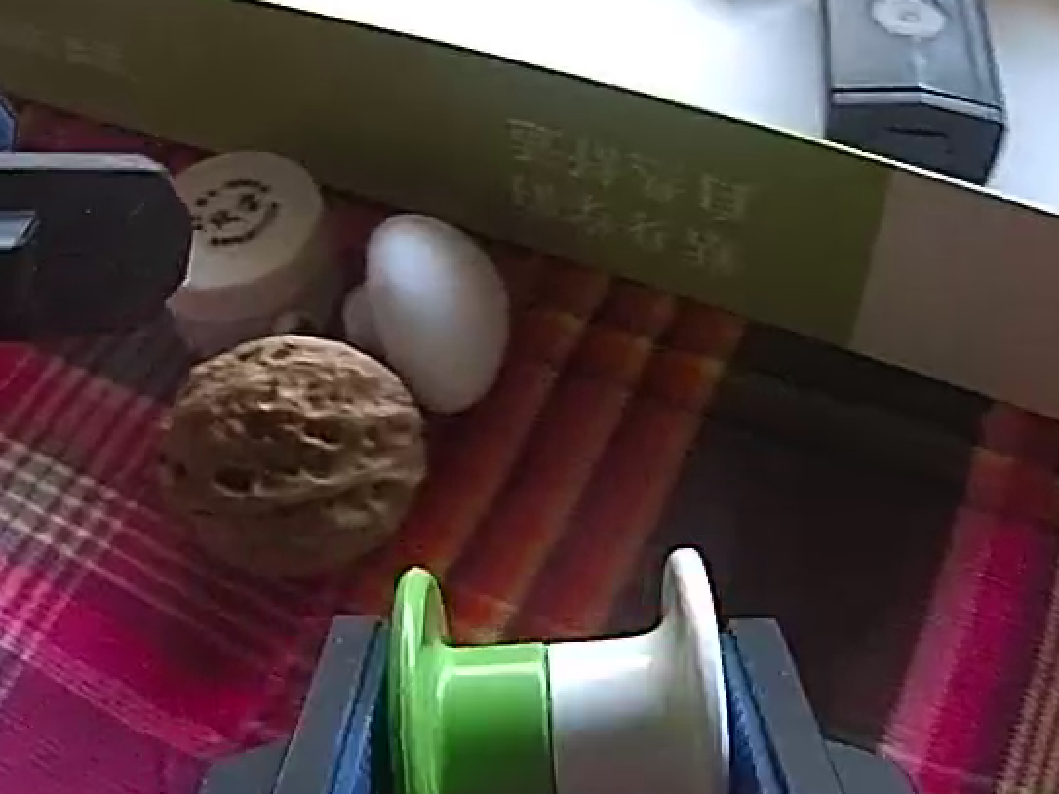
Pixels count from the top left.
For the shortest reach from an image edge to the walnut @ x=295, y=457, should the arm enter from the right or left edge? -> left
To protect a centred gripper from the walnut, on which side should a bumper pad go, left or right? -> left
